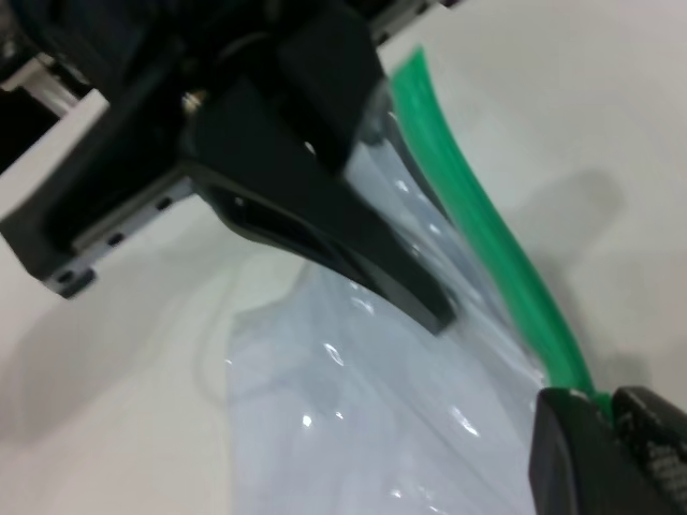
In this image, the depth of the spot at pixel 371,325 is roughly 31.2 centimetres.
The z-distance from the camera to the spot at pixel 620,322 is 25.3 centimetres.
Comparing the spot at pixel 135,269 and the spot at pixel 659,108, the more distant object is the spot at pixel 135,269.
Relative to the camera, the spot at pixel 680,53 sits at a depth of 29.8 centimetres.
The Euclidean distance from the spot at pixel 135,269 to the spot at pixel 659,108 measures 32.3 centimetres.
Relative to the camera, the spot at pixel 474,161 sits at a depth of 33.2 centimetres.
